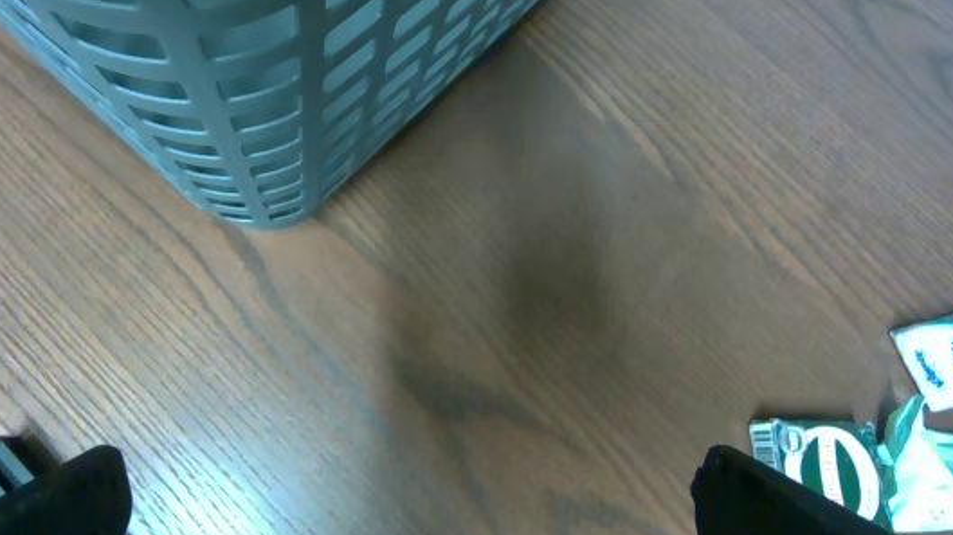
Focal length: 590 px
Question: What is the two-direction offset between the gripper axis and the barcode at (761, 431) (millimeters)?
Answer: 206 mm right, 158 mm down

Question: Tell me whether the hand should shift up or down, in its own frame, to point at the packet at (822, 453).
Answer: down

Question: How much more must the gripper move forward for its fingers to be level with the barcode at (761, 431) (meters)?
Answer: 0.194 m

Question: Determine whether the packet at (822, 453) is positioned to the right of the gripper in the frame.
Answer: yep

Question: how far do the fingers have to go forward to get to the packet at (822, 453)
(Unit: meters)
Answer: 0.181 m

